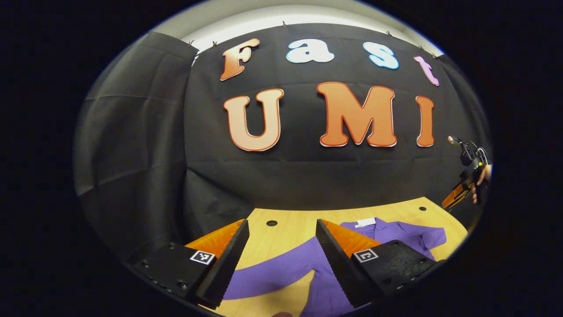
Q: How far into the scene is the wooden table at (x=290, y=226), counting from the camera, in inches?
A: I'd say 25.2 in.
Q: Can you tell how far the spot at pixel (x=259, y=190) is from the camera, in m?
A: Its depth is about 0.792 m.
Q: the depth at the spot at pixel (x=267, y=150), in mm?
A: Roughly 707 mm.
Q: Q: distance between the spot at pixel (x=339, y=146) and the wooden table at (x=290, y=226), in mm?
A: Around 508 mm.
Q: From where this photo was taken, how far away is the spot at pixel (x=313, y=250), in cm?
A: 42.9 cm or so.
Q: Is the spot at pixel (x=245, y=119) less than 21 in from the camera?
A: no
